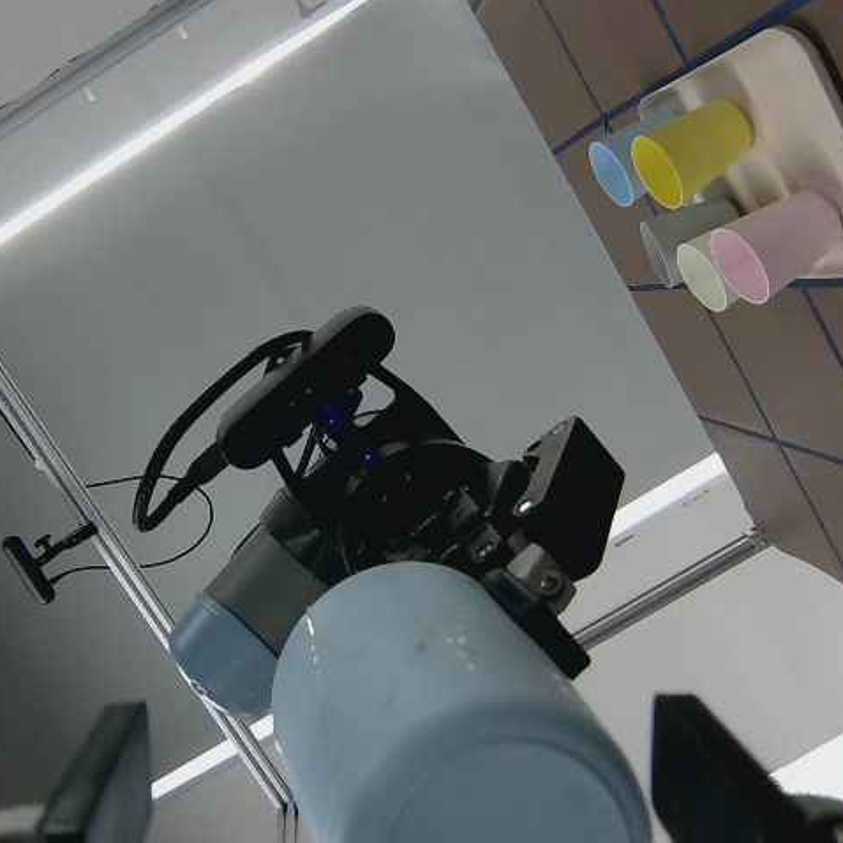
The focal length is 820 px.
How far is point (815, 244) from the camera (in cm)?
68.7
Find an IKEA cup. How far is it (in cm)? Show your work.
Location: (679, 156)
Endpoints: (679, 118), (710, 181)
Span in the image = sqrt((710 - 679)**2 + (181 - 118)**2) = 70 px
Actual span ~ 6.5 cm
Distance from the camera = focal length * actual span / span in the image = 820 * 6.5 / 70 = 76.1 cm
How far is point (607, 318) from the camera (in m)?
2.47
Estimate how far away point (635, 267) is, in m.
1.20
